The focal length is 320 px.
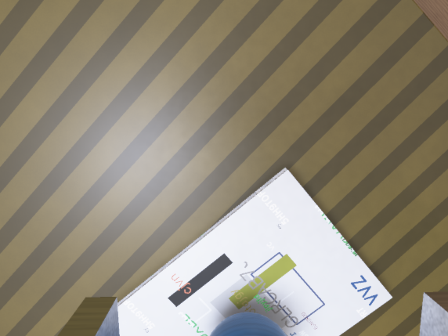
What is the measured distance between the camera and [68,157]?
24.6 centimetres

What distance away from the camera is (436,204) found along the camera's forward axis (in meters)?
0.262

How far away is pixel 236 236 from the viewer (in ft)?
0.826

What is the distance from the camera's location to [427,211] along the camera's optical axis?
26.2 cm

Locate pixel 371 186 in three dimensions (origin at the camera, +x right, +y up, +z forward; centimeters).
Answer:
(11.8, -1.5, 25.7)

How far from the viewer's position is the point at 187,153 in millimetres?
248

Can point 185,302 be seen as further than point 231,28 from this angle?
Yes

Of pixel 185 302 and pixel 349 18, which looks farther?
pixel 185 302

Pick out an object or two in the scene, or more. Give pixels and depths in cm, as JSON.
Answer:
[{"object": "book", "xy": [256, 273], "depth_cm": 25.9}]

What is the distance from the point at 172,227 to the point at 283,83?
14.2 centimetres

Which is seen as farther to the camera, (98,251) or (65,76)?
(98,251)

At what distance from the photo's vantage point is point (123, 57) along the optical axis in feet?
0.764

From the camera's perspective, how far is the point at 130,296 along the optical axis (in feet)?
0.854

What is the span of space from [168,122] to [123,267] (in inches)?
4.99

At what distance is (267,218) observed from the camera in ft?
0.819

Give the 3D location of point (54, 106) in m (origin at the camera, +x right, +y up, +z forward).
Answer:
(-0.127, 0.046, 0.238)

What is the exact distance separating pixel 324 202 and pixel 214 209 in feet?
0.293

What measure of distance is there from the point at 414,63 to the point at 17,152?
0.308 meters
